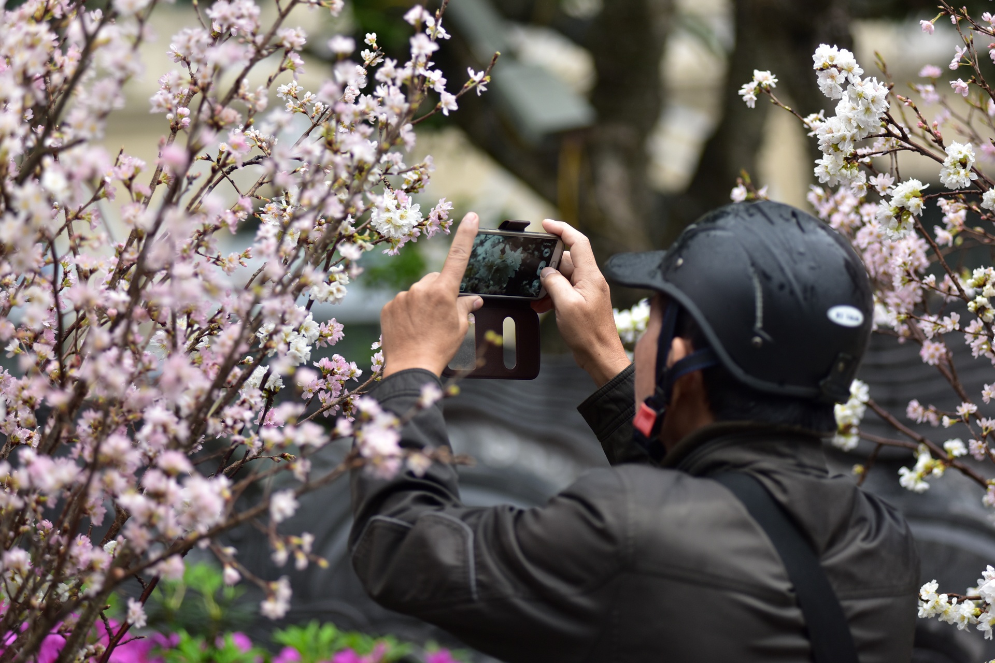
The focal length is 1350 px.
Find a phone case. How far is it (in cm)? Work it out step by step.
Position in the image: (495, 323)
Edges: (491, 377), (526, 221)
Span in pixels = sqrt((526 - 491)^2 + (377 - 221)^2) = 160 px
Real span: about 17.0 cm
Distance from the camera = focal length * real span / span in pixels = 1350 * 17.0 / 160 = 143.4 cm
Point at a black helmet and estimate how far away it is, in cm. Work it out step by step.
Position in the image: (766, 296)
Edges: (619, 255), (866, 348)
Span in pixels = sqrt((866 - 619)^2 + (348 - 255)^2) = 264 px
Real span: about 23.7 cm
Distance from the camera = focal length * real span / span in pixels = 1350 * 23.7 / 264 = 121.2 cm
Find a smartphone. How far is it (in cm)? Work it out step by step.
Position in the image: (510, 263)
Edges: (463, 277), (562, 248)
Span in pixels = sqrt((562 - 463)^2 + (277 - 248)^2) = 103 px
Real span: about 10.9 cm
Distance from the camera = focal length * real span / span in pixels = 1350 * 10.9 / 103 = 142.9 cm
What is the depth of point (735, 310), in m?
1.201
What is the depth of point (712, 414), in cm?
122.6
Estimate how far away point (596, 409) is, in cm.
143.7
